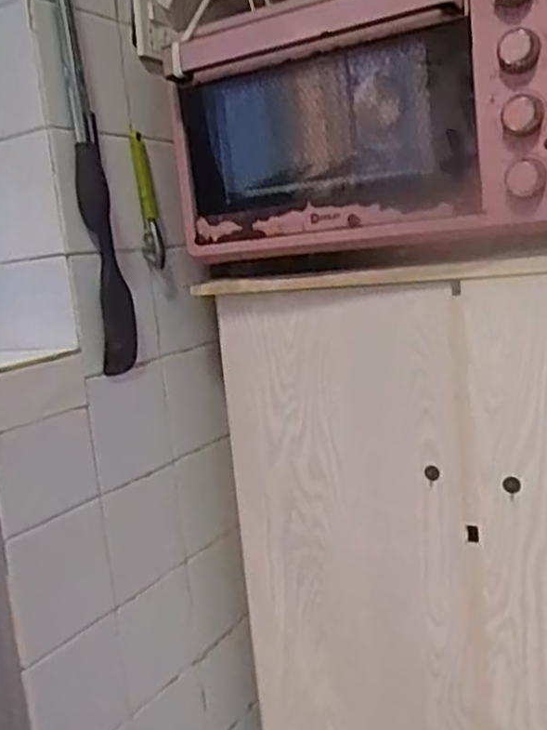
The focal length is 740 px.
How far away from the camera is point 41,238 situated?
107.9 centimetres

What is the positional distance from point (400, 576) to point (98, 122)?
0.696m

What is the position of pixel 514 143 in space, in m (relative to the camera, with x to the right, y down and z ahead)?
(0.250, -0.230, 0.769)

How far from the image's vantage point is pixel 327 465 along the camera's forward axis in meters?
0.989

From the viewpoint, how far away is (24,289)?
3.232 feet

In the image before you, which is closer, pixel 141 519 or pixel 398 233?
pixel 398 233

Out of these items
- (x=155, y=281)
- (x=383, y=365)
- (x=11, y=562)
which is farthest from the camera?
(x=155, y=281)

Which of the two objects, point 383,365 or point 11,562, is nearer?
point 11,562

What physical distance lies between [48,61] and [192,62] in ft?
0.574

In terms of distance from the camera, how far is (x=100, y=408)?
92.5 centimetres

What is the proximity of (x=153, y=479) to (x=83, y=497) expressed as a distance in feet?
0.437

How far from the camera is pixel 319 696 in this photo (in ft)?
3.492

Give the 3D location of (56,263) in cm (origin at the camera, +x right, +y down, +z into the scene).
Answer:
(-29.8, -13.9, 99.9)

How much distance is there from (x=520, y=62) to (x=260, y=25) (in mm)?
329

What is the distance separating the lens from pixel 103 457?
3.055 feet

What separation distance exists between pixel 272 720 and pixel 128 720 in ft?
0.876

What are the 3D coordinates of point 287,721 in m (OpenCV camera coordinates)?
(0.020, 0.525, 1.102)

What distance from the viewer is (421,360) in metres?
0.884

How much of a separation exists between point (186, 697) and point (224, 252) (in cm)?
62.7

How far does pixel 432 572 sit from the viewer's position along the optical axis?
36.83 inches

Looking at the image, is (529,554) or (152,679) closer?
(529,554)

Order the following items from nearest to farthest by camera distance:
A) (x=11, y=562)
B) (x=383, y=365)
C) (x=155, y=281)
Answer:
(x=11, y=562)
(x=383, y=365)
(x=155, y=281)

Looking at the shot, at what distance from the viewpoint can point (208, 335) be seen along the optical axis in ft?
3.506
